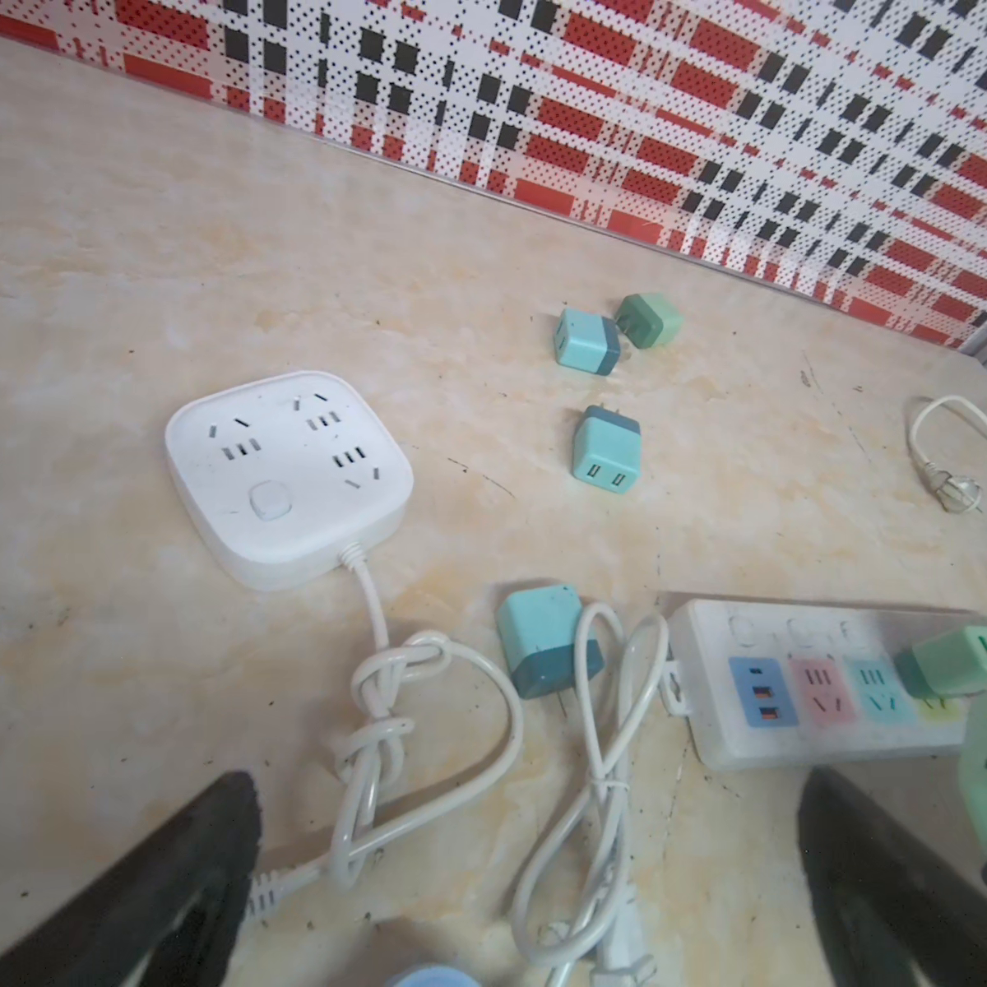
**Question:** If sunlight bounced off a mirror at the teal plug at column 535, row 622 and landed on the white power strip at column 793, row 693, which way in the frame would the reflected light travel, right or left?
**Answer:** right

**Question:** Pushing the white power strip in a straight line until it touches the teal plug: which way does the white power strip travel in the camera's view, left or right?
**Answer:** left

